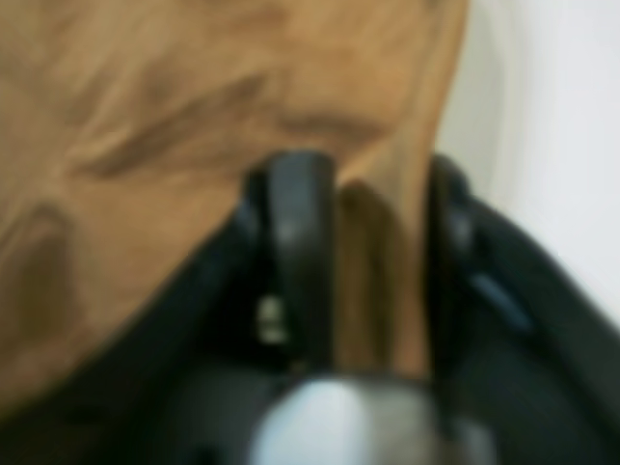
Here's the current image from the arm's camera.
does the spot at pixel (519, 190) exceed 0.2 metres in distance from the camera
no
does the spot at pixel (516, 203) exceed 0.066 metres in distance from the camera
yes
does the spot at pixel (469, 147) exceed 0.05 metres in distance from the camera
yes
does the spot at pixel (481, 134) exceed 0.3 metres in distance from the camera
no
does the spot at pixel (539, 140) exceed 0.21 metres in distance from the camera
no
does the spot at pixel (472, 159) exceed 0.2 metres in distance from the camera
no
